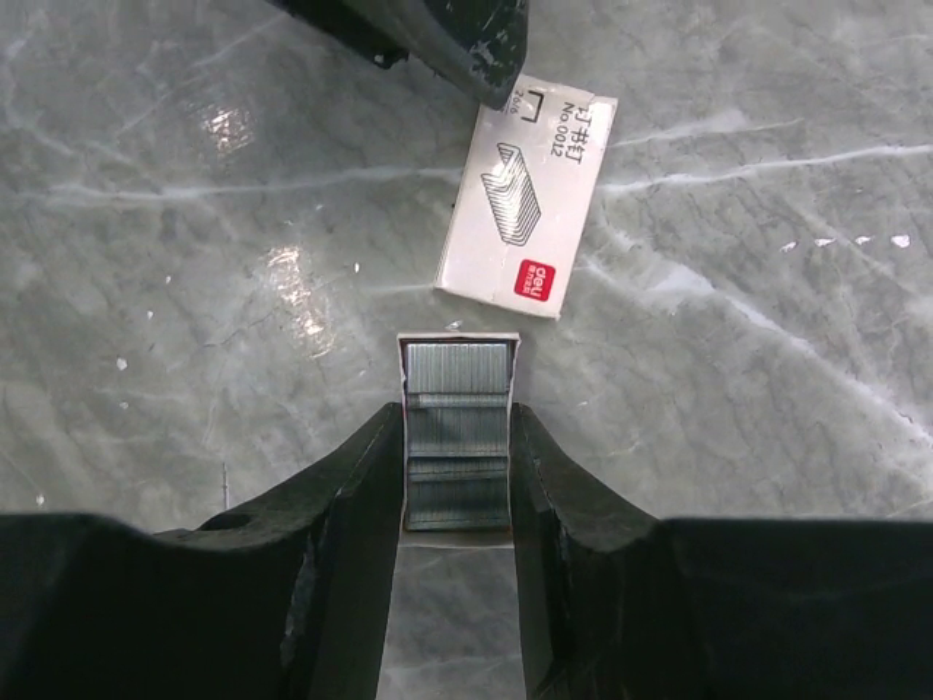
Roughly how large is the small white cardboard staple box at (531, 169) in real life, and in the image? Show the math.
Real size ~ 5.2 cm
Opposite edges: (495, 304), (554, 85)
Size in pixels = sqrt((554 - 495)**2 + (304 - 85)**2) = 227 px
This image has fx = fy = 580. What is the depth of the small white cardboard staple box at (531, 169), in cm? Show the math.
Depth = focal length * real size / size in pixels = 580 * 5.2 / 227 = 13.3 cm
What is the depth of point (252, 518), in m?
0.076
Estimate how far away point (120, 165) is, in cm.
14.9
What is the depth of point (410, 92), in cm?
14.7
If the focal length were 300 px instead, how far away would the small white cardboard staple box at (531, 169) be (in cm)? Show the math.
Depth = focal length * real size / size in pixels = 300 * 5.2 / 227 = 6.9 cm
